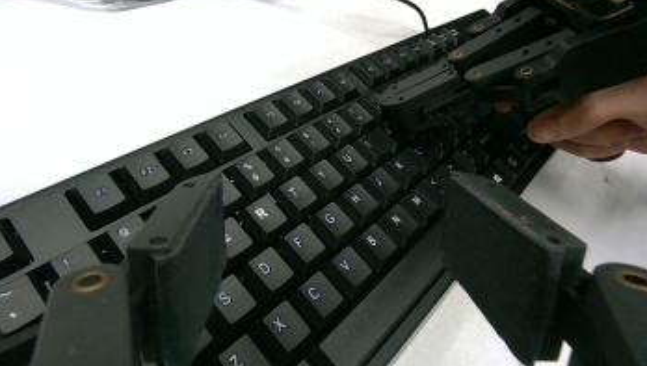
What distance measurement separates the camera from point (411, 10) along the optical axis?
0.374 metres

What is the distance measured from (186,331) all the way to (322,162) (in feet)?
0.409

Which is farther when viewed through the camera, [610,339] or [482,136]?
[482,136]

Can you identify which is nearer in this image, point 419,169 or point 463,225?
point 463,225

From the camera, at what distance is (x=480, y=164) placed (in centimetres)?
23.8

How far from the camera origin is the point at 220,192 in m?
0.098

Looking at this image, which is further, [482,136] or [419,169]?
[482,136]

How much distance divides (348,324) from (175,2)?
0.231 m

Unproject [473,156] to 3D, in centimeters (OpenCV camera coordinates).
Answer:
(8.7, -1.5, 23.9)

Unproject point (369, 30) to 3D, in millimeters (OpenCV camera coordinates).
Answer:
(37, -123, 325)

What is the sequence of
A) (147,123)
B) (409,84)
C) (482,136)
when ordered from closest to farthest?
(147,123) → (409,84) → (482,136)

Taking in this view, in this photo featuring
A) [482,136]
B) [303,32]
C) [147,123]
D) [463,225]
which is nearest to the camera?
[463,225]

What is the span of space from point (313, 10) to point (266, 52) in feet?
0.259

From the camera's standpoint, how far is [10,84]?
181 mm

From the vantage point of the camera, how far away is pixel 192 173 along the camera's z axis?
164 millimetres

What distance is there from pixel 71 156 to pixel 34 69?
59 mm

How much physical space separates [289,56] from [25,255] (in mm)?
194

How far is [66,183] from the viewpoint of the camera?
0.469 ft

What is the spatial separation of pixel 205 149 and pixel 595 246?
0.245m

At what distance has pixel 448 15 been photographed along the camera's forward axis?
15.38 inches

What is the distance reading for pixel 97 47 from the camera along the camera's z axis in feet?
0.702

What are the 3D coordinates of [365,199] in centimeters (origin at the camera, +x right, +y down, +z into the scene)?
(1.9, 0.8, 18.8)

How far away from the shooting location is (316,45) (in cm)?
28.8
